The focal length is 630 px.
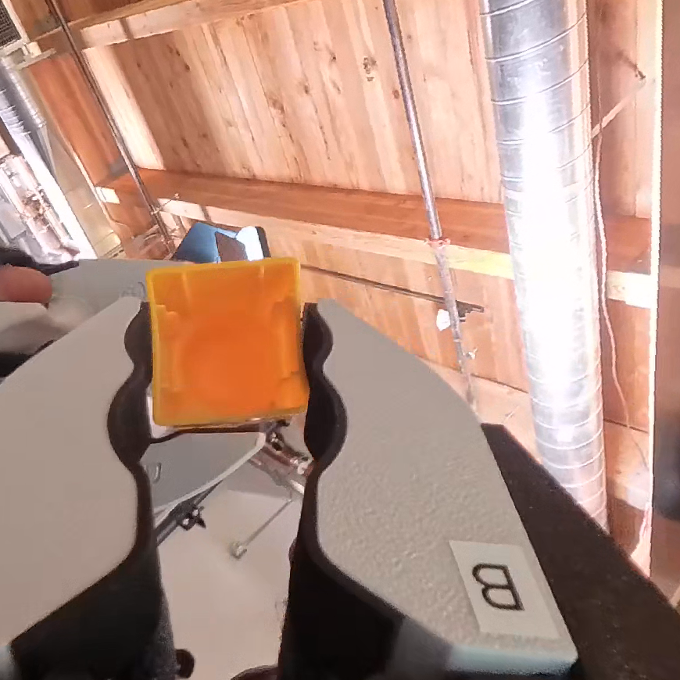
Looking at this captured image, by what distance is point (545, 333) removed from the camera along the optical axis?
7.816 feet

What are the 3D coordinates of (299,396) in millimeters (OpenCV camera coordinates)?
(-10, 12, 130)

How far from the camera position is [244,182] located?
4395 millimetres

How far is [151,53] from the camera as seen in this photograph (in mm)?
4215

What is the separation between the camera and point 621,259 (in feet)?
8.578

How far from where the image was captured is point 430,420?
0.320 ft

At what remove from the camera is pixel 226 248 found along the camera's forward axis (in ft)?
11.446

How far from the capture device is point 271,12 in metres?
3.340

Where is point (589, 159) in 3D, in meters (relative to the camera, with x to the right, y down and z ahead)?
(0.706, -0.537, 2.027)

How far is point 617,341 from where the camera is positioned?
3.256 meters

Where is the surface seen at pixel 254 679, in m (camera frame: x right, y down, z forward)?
(-0.037, 0.136, 0.248)

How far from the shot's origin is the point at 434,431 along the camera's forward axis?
0.096m
